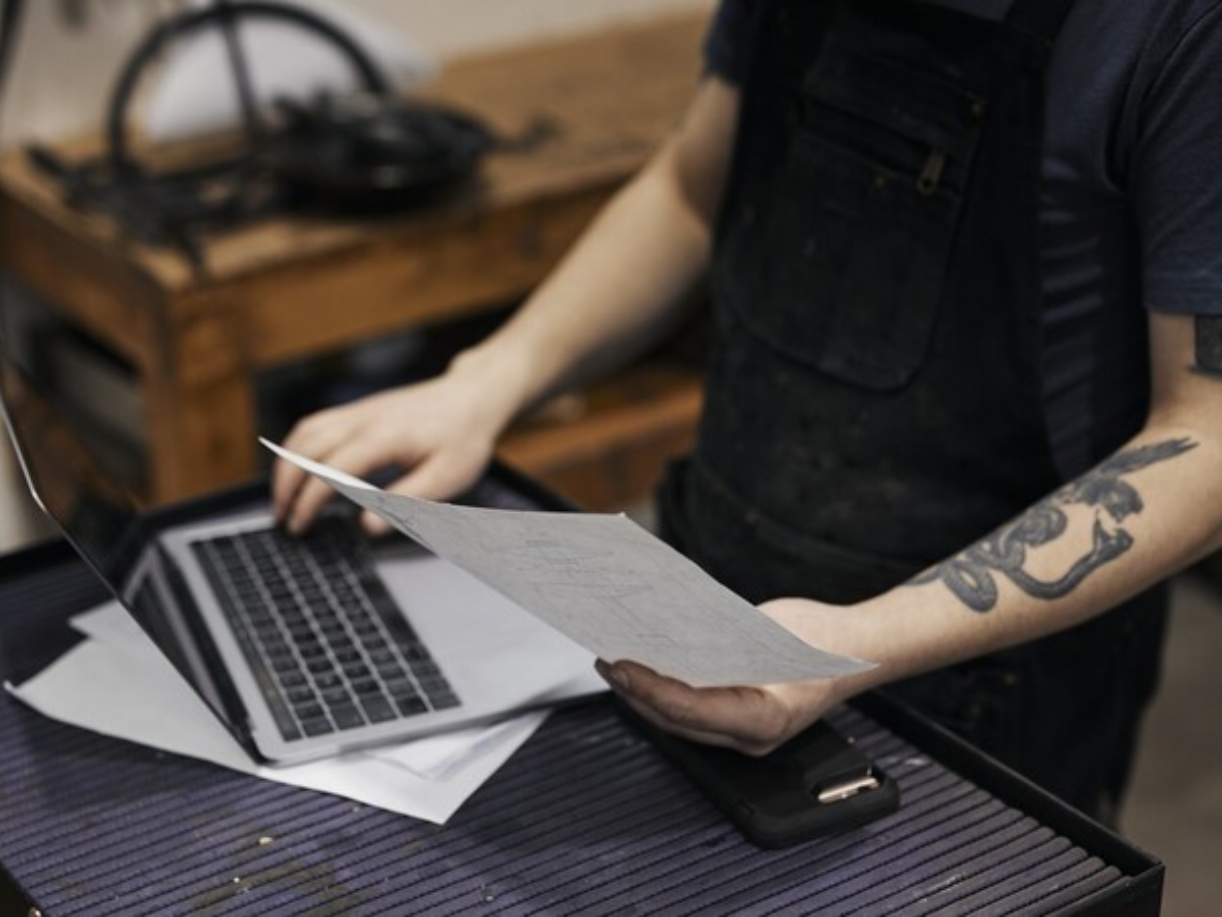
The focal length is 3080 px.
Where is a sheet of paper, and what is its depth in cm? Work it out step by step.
Position in the image: (601, 585)
Opposite edges: (265, 445), (852, 671)
Apparent size = sqrt((852 - 265)^2 + (671 - 445)^2) = 629 px
True size: about 30.7 cm
Depth = focal length * true size / apparent size = 3080 * 30.7 / 629 = 150.3 cm
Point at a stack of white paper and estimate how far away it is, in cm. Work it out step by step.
Position in the image: (190, 728)
Opposite edges: (7, 687), (483, 781)
Apparent size = sqrt((483 - 7)^2 + (781 - 687)^2) = 485 px
True size: about 26.6 cm
Depth = focal length * true size / apparent size = 3080 * 26.6 / 485 = 168.9 cm
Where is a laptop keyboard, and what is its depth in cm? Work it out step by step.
Position in the image: (320, 630)
Opposite edges: (218, 536), (414, 716)
Apparent size = sqrt((414 - 218)^2 + (716 - 536)^2) = 266 px
True size: about 15.1 cm
Depth = focal length * true size / apparent size = 3080 * 15.1 / 266 = 174.8 cm
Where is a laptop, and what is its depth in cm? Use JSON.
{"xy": [290, 600], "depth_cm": 178.2}
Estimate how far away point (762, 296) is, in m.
1.910
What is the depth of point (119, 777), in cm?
164.2
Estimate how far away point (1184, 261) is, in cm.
163.0
